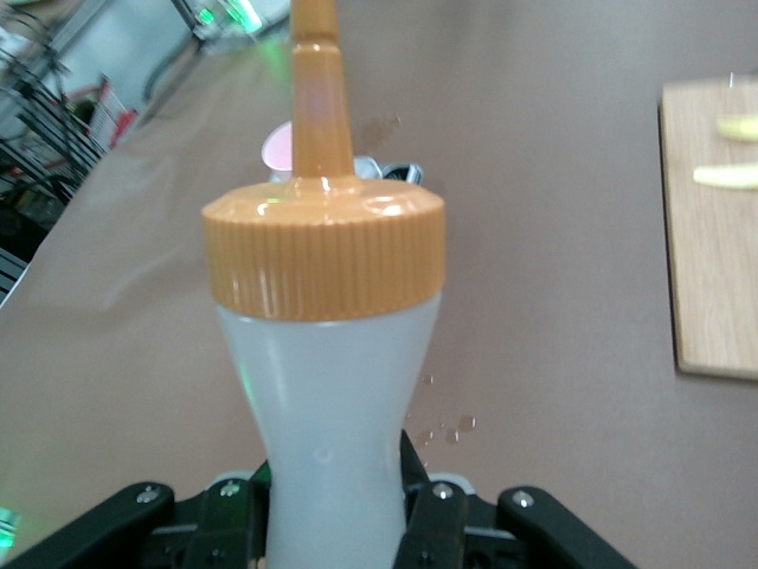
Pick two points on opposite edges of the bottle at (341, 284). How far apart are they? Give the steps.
Actual size ≈ 4.6 cm
Edges: (211, 284), (442, 284)
Size in the image = 442 − 211 = 231 px
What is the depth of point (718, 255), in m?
0.40
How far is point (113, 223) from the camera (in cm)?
70.9
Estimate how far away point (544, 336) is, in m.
0.42
